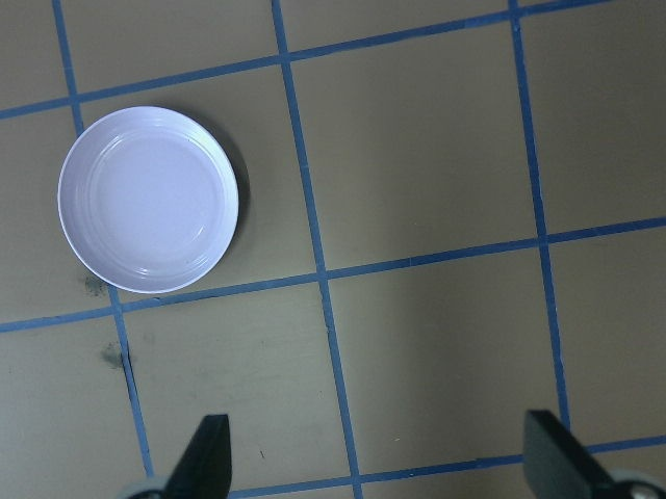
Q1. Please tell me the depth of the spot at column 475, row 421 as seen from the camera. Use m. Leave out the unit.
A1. 0.535

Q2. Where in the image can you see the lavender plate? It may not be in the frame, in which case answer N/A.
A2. column 148, row 200

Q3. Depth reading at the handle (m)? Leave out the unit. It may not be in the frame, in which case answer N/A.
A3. N/A

